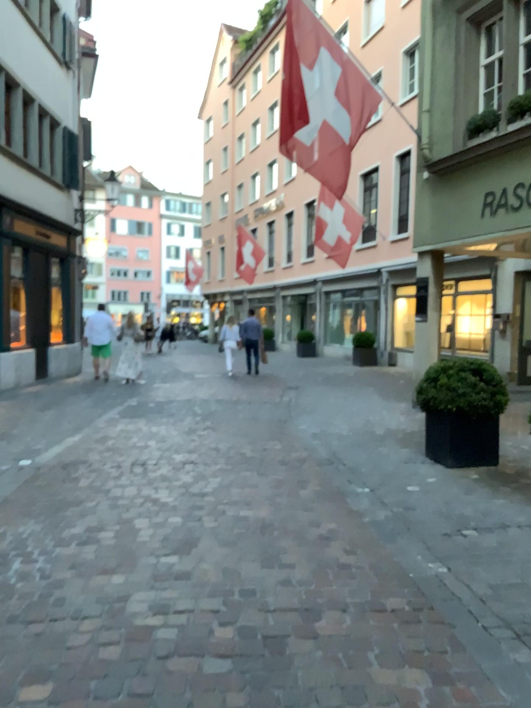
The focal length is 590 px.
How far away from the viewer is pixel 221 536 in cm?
352

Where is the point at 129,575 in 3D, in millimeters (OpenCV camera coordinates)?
(-671, 1143, 2967)

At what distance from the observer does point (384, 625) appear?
2588 millimetres

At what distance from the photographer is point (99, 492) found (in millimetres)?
4371

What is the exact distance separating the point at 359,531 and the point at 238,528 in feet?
2.52

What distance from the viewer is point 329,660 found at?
7.51ft

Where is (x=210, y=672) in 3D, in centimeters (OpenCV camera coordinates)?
(-20, 120, 219)

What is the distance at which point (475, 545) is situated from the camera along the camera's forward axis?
3594mm

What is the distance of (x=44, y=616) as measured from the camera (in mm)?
2553

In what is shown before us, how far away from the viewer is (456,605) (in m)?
2.83

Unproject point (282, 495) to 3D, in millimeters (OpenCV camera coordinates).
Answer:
(131, 1104, 4410)

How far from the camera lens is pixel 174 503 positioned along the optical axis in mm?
4125

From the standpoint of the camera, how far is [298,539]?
3541 millimetres

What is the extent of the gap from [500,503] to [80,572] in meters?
2.98
